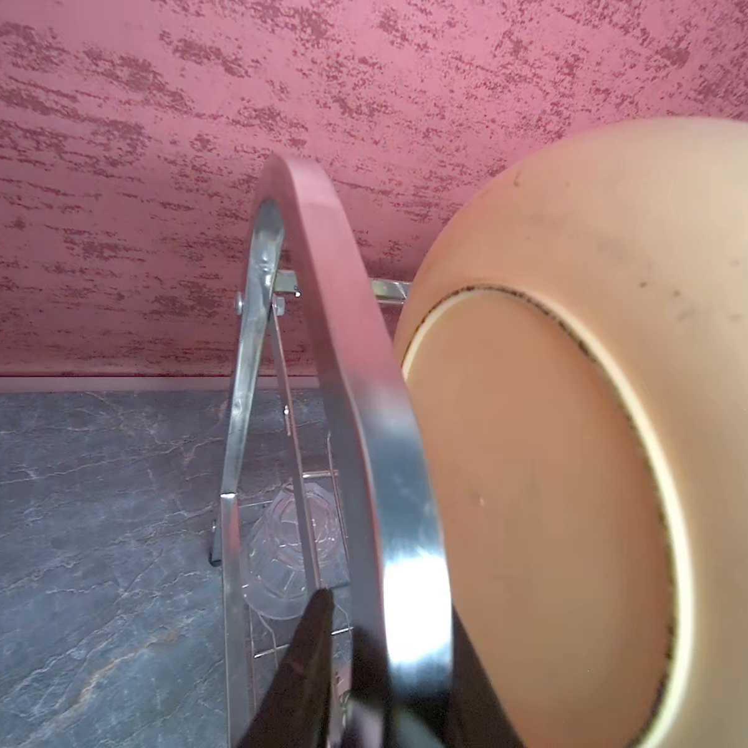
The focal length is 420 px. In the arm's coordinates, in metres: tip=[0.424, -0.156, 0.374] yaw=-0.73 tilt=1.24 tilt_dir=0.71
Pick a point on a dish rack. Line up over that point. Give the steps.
Dish rack: pixel (377, 611)
Going straight down, the gripper lands at: (205, 745)
Error right in the image ≈ -0.014 m (measured parallel to the ground, though from here the point appears right of the landing spot)
Error up in the image ≈ -0.010 m (measured parallel to the ground, though from here the point appears above the landing spot)
Image right, in the arm's axes = (cos(yaw), sin(yaw)) = (cos(-0.73), sin(-0.73)) = (0.745, -0.667)
Image up, in the arm's axes = (-sin(yaw), cos(yaw)) = (0.667, 0.745)
Move = error right × image right + error up × image up = -0.014 × (0.745, -0.667) + (-0.010) × (0.667, 0.745) = (-0.017, 0.002) m
New position = tip + move = (0.424, -0.156) + (-0.017, 0.002) = (0.407, -0.154) m
Distance to move = √((-0.017)² + 0.002²) = 0.017 m
Lined up to begin with (within 0.02 m)? 0.017 < 0.02, so yes
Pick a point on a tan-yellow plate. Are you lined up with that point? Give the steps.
Tan-yellow plate: pixel (689, 336)
Going straight down, the gripper lands at: (205, 745)
Error right in the image ≈ 0.029 m
Error up in the image ≈ 0.026 m
Image right, in the arm's axes = (cos(yaw), sin(yaw)) = (cos(-0.73), sin(-0.73)) = (0.745, -0.667)
Image up, in the arm's axes = (-sin(yaw), cos(yaw)) = (0.667, 0.745)
Move = error right × image right + error up × image up = 0.029 × (0.745, -0.667) + 0.026 × (0.667, 0.745) = (0.039, 0.000) m
New position = tip + move = (0.424, -0.156) + (0.039, 0.000) = (0.463, -0.156) m
Distance to move = √(0.039² + 0.000²) = 0.039 m
Lined up (within 0.02 m)? 0.039 ≥ 0.02, so no
